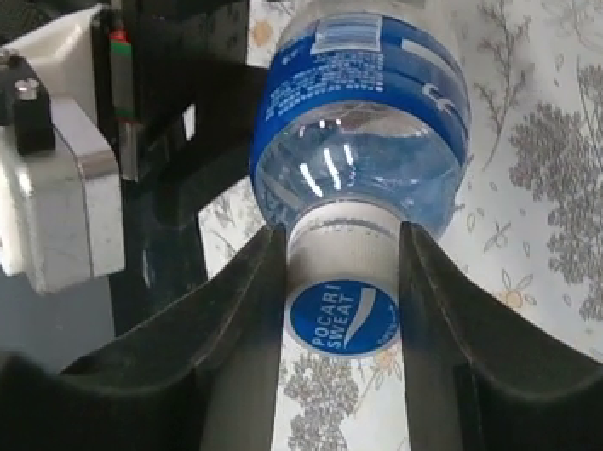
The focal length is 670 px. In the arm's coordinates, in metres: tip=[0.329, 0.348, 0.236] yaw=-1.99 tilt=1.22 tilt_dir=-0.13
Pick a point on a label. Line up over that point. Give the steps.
Label: pixel (339, 315)
Spot straight below the gripper: (343, 238)
Gap right in the picture ~ 0.003 m
Gap up in the picture ~ -0.017 m
Picture right, in the arm's axes = (cos(yaw), sin(yaw)) = (cos(-1.99), sin(-1.99)) = (-0.407, -0.913)
Picture up, in the arm's axes = (-sin(yaw), cos(yaw)) = (0.913, -0.407)
Move = gap right * picture right + gap up * picture up = 0.003 * (-0.407, -0.913) + (-0.017) * (0.913, -0.407) = (-0.017, 0.004) m
New position = tip + move = (0.329, 0.348) + (-0.017, 0.004) = (0.312, 0.352) m
Distance to move = sqrt((-0.017)**2 + 0.004**2) = 0.017 m
Lined up before moving (within 0.02 m)? 0.017 < 0.02, so yes
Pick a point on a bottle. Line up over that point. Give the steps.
Bottle: pixel (361, 131)
Spot straight below the gripper: (343, 238)
Gap right in the picture ~ -0.007 m (as if seen from straight overhead; perspective puts the point's pixel right of the landing spot)
Gap up in the picture ~ 0.030 m
Picture right, in the arm's axes = (cos(yaw), sin(yaw)) = (cos(-1.99), sin(-1.99)) = (-0.407, -0.913)
Picture up, in the arm's axes = (-sin(yaw), cos(yaw)) = (0.913, -0.407)
Move = gap right * picture right + gap up * picture up = -0.007 * (-0.407, -0.913) + 0.030 * (0.913, -0.407) = (0.030, -0.006) m
New position = tip + move = (0.329, 0.348) + (0.030, -0.006) = (0.359, 0.342) m
Distance to move = sqrt(0.030**2 + (-0.006)**2) = 0.031 m
Lined up before moving (within 0.02 m)? 0.031 >= 0.02, so no
